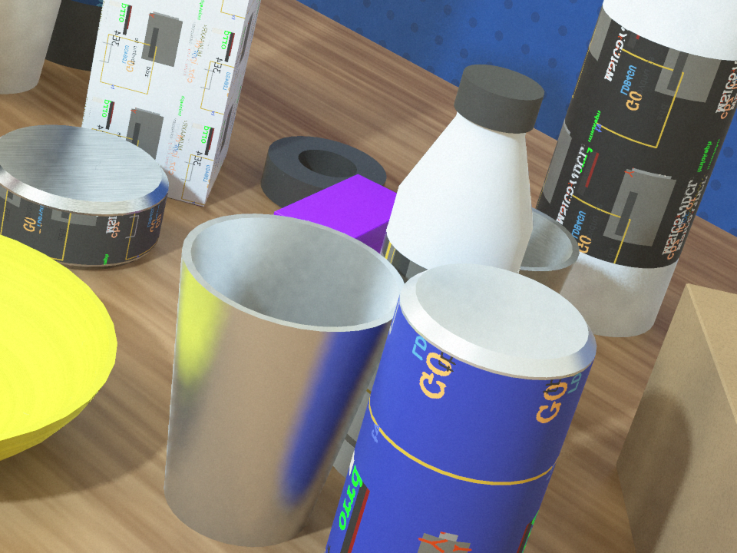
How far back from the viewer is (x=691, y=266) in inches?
34.36

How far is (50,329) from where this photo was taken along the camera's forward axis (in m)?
0.617

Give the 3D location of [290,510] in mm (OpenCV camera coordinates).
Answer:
(-28, 84, 559)

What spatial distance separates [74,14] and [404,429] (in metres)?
0.473

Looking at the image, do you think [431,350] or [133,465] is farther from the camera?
[133,465]

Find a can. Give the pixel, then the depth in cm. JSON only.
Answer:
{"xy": [80, 196], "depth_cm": 69.1}

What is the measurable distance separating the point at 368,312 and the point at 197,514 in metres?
0.095

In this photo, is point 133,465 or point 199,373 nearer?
point 199,373

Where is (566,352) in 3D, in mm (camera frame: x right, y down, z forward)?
(62, 24, 489)

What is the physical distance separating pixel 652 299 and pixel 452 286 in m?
0.289

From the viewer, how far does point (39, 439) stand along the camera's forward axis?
53.9cm

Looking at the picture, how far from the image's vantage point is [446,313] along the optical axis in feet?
1.614

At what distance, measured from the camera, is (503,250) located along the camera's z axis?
1.848 ft

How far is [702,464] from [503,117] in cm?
14.5

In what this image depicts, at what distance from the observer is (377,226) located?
0.705m

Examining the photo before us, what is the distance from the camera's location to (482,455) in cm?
49.1

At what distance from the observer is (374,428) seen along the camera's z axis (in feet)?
1.678
